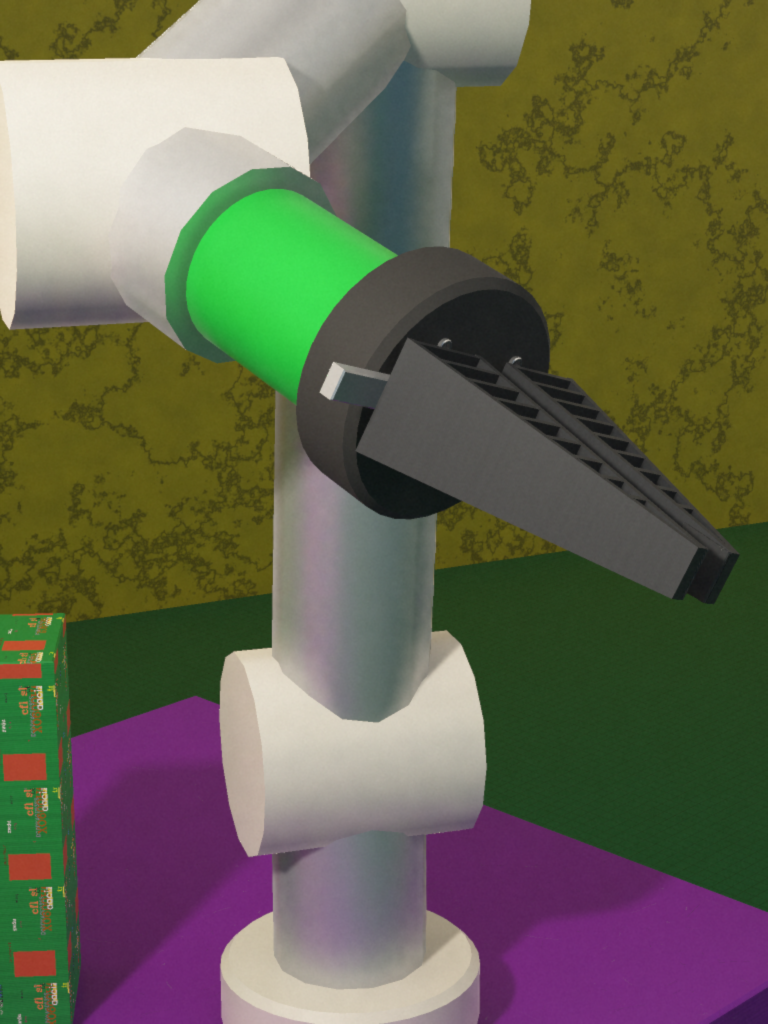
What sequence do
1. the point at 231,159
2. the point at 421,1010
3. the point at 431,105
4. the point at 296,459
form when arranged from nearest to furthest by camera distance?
the point at 231,159 < the point at 431,105 < the point at 296,459 < the point at 421,1010

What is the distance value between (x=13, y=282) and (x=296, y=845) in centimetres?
33.2

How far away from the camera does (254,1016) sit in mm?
970

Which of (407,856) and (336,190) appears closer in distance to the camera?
(336,190)

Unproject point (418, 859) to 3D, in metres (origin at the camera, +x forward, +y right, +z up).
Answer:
(0.979, 0.016, -0.162)

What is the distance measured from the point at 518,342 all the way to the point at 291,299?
0.073 m

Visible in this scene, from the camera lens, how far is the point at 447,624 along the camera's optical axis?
3.660m

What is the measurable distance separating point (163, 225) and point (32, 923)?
16.50 inches

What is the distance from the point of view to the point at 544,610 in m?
3.733

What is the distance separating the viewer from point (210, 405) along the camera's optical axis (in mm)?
3686

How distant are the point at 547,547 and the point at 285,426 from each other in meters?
3.185

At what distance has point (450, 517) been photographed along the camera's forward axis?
395.3cm

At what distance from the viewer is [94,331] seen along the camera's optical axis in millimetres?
3561

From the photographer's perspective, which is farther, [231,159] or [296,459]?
[296,459]

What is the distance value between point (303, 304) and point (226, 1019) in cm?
45.8

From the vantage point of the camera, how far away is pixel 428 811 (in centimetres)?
95.3

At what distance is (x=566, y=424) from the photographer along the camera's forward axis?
62.9cm

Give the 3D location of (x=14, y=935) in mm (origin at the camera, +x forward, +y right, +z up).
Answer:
(988, -174, -199)

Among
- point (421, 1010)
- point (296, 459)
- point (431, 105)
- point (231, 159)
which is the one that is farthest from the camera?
point (421, 1010)

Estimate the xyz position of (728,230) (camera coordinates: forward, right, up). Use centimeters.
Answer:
(406.0, 66.6, 54.4)

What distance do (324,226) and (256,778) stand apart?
334 millimetres

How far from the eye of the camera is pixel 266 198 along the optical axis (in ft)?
2.285

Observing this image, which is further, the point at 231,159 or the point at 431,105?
the point at 431,105
